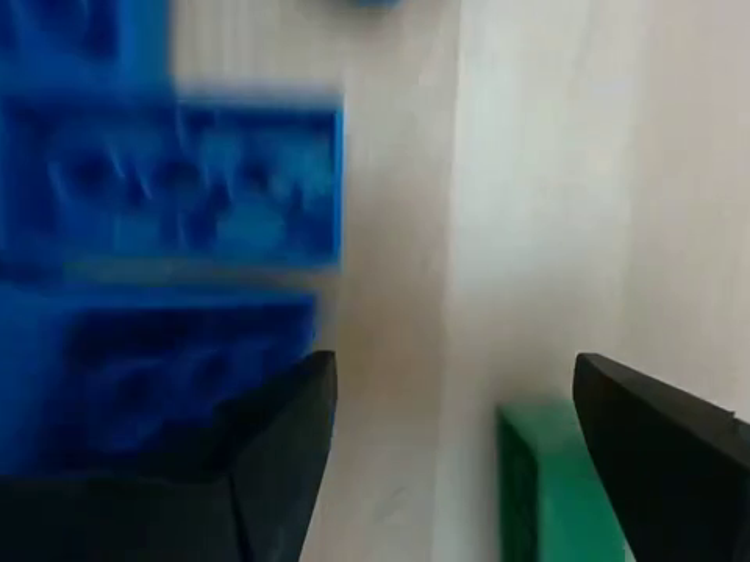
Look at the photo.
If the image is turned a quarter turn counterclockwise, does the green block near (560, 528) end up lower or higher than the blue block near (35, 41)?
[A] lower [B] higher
B
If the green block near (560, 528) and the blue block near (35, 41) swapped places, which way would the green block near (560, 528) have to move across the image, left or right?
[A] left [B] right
A
